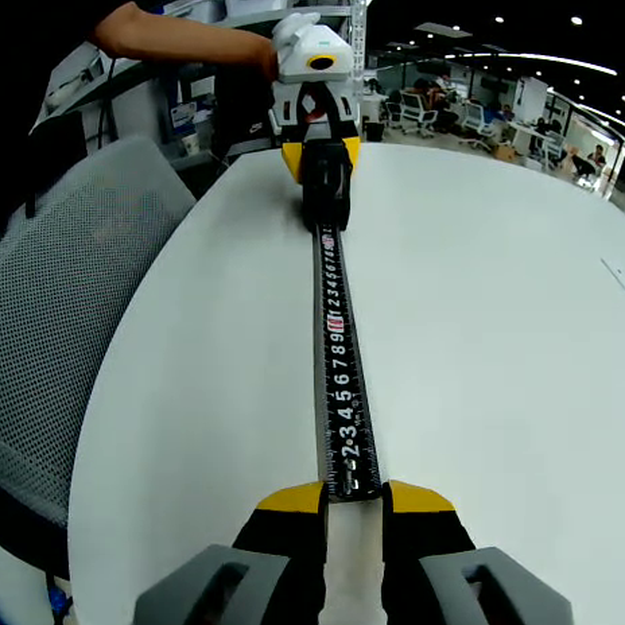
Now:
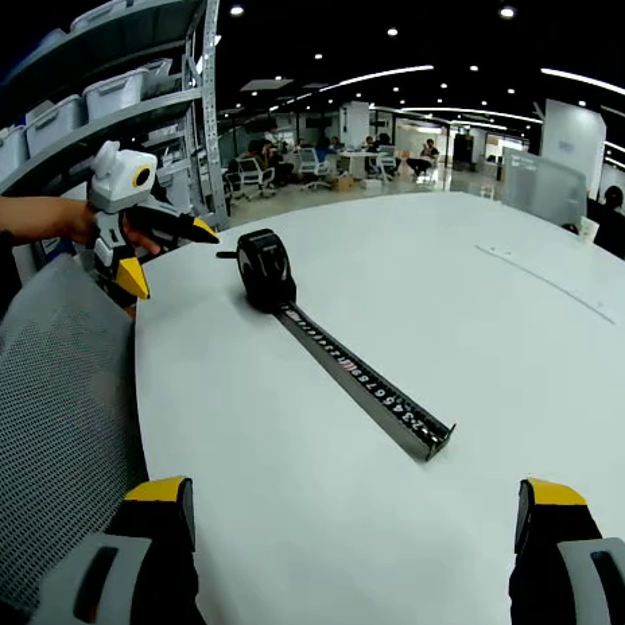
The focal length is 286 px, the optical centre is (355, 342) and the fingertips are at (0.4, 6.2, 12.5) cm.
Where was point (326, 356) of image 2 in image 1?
[321, 301]
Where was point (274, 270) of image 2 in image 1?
[322, 183]
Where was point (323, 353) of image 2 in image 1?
[321, 297]
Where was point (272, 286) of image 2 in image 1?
[320, 202]
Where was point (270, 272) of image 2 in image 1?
[320, 185]
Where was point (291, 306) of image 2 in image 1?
[334, 231]
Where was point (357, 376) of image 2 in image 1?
[333, 342]
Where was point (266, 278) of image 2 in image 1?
[315, 190]
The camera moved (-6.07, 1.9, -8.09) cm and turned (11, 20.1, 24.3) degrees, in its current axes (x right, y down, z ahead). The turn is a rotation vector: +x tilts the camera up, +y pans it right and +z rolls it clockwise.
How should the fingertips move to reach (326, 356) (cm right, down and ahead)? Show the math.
Match in image 1: (321, 301)
Lens distortion: small
Corrected for the turn = (321, 301) rotated by (-11, -20.1, -24.3) degrees = (209, 396)
Shift in x = 209 - 326 = -117 px
Pixels from centre = 209 - 355 = -146 px
Depth = (focal length · move right - pixels from centre · move ahead) / shift = (286 · (-6.07) - (-146) · (-8.09)) / (-117) = (-1736.02 - 1181.14) / (-117) = -2917.16 / (-117) = 24.9 cm
Right of the camera = (x - centre x) · depth / focal length = (326 - 355) · 24.9 / 286 = -2.5 cm
Down from the camera = (y - centre y) · depth / focal length = (356 - 342) · 24.9 / 286 = 1.2 cm
Offset = (right, down, depth) - fingertips = (-2.5, 1.2, 24.9) - (0.4, 6.2, 12.5) = (-2.9, -5.0, 12.4) cm
If I closed now, would that point be between the fingertips? no
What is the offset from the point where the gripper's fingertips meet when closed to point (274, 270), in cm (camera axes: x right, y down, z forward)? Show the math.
Match in image 1: (322, 183)
Lens distortion: significant, but it mostly cancels in the depth
Corrected for the turn = (322, 183) rotated by (-11, -20.1, -24.3) degrees = (163, 281)
Shift in x = 163 - 274 = -111 px
Pixels from centre = 163 - 355 = -192 px
Depth = (focal length · move right - pixels from centre · move ahead) / shift = (286 · (-6.07) - (-192) · (-8.09)) / (-111) = (-1736.02 - 1553.28) / (-111) = -3289.3 / (-111) = 29.6 cm
Right of the camera ≈ -8.9 cm
Down from the camera ≈ -7.9 cm
Offset = (right, down, depth) - fingertips = (-8.9, -7.9, 29.6) - (0.4, 6.2, 12.5) = (-9.3, -14.1, 17.1) cm
If I closed now, would that point be between the fingertips? no
